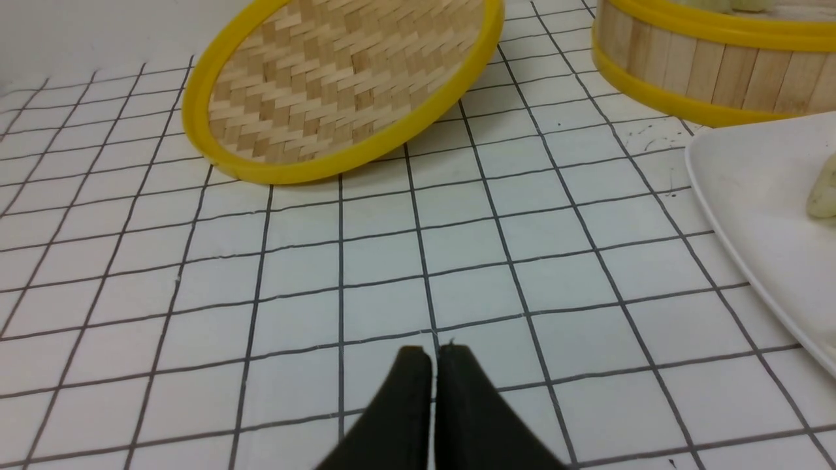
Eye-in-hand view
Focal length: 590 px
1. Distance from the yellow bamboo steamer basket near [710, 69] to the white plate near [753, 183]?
Roughly 86 mm.
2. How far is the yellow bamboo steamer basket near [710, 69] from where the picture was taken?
Roughly 378 mm.
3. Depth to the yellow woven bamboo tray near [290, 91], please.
Roughly 479 mm.
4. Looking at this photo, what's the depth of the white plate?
Roughly 338 mm.
